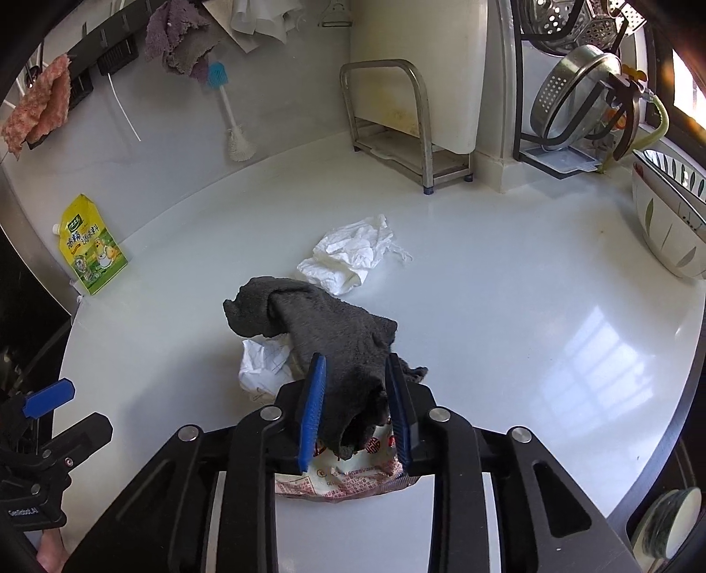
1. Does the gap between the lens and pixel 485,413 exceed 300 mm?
no
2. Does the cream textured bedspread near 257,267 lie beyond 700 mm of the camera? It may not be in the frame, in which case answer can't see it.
can't see it
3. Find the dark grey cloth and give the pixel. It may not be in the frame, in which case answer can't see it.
318,322
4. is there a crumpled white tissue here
yes
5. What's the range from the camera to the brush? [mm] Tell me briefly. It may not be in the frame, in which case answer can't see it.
360 mm.
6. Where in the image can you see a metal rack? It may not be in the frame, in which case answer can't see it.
397,128
